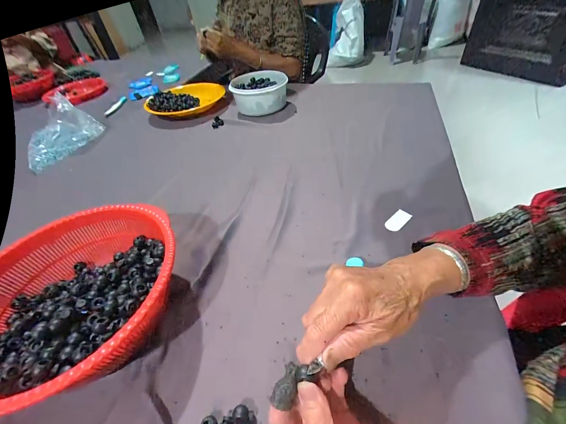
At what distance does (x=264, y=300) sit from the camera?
341mm

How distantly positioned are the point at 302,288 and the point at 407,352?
0.448 ft

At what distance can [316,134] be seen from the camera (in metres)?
0.863

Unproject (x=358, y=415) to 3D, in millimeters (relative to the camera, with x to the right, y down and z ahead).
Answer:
(72, 194, 247)

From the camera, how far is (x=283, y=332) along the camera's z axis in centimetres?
30.7

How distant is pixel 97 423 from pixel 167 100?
2.469ft

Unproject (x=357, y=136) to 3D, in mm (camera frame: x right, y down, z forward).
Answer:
(262, -265, 912)

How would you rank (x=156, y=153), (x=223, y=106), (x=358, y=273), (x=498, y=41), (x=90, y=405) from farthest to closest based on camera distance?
1. (x=498, y=41)
2. (x=156, y=153)
3. (x=223, y=106)
4. (x=90, y=405)
5. (x=358, y=273)

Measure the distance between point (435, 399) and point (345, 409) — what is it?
99 mm

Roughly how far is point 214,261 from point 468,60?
95.33 inches

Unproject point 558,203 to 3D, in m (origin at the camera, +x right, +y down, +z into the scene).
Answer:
(0.285, -0.008, 0.270)

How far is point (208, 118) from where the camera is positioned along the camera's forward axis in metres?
0.768

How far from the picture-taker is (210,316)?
329mm

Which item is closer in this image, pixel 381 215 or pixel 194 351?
pixel 194 351

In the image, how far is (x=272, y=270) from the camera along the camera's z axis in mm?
366

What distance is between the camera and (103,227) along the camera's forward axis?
0.381 metres

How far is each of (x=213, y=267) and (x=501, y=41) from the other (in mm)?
2595

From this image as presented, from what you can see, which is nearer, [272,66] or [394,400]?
[394,400]

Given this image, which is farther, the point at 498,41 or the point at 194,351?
the point at 498,41

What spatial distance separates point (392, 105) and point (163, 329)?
35.75 inches

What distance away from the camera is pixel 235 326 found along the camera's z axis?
12.63 inches

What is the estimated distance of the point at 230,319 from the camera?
327mm

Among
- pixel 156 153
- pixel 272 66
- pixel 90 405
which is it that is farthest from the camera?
pixel 156 153
